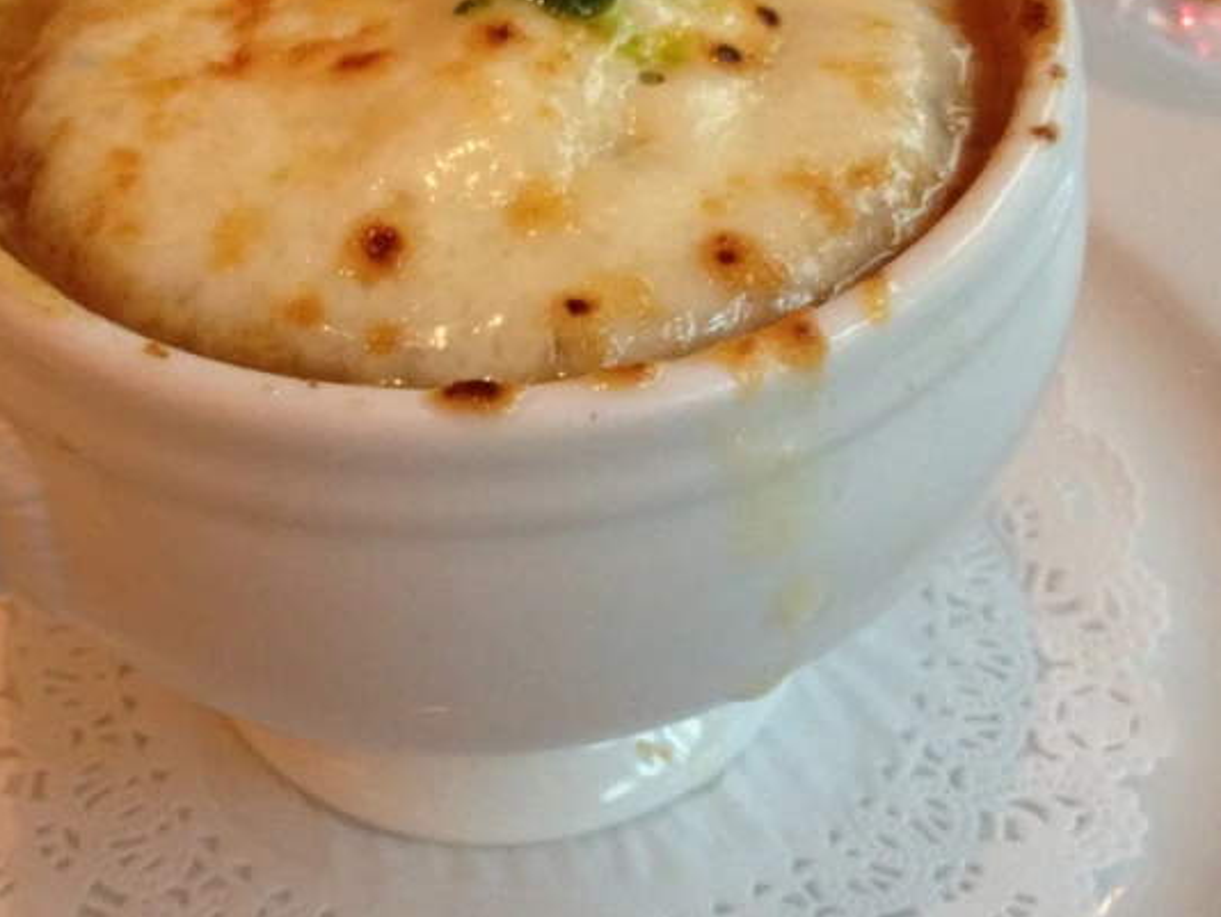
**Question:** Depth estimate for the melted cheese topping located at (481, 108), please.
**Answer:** Looks like 10.4 inches.

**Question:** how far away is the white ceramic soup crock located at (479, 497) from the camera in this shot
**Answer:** 9.4 inches.

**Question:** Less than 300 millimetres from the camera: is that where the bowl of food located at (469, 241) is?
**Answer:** Yes.

